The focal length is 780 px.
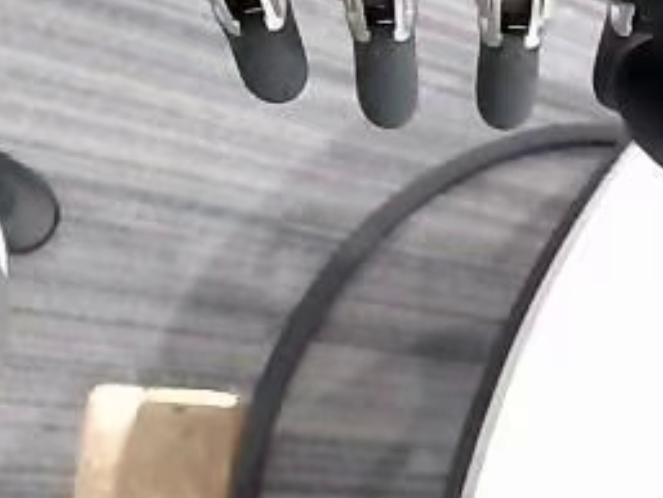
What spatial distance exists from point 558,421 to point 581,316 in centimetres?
4.1

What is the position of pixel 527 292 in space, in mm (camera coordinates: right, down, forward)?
(80, 18, 307)

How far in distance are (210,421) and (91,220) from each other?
0.539 feet

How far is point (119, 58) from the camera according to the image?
0.605 metres

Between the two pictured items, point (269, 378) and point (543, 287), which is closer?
point (543, 287)

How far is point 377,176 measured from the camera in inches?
25.28

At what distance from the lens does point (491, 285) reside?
64.9 centimetres

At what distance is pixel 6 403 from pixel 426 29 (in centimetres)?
42.7

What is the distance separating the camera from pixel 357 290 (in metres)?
0.622

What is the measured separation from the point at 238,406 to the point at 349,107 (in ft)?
0.821

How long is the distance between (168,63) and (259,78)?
450mm

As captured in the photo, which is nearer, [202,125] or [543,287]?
[543,287]

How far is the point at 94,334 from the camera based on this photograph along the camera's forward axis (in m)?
0.579

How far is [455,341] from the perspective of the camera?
2.081ft

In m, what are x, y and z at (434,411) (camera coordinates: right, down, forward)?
(0.085, 0.132, 0.621)

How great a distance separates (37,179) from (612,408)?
0.435 m

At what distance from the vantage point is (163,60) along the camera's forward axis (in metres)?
0.614

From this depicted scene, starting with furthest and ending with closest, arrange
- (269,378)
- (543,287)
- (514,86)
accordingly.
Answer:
(269,378), (543,287), (514,86)

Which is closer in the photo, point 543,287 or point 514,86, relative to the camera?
point 514,86

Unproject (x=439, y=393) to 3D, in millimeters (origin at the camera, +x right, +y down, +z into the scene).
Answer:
(89, 118, 625)

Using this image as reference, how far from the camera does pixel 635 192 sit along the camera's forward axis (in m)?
0.296

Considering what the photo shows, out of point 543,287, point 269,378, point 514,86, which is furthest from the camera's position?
point 269,378

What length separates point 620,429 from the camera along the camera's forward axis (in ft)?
0.931
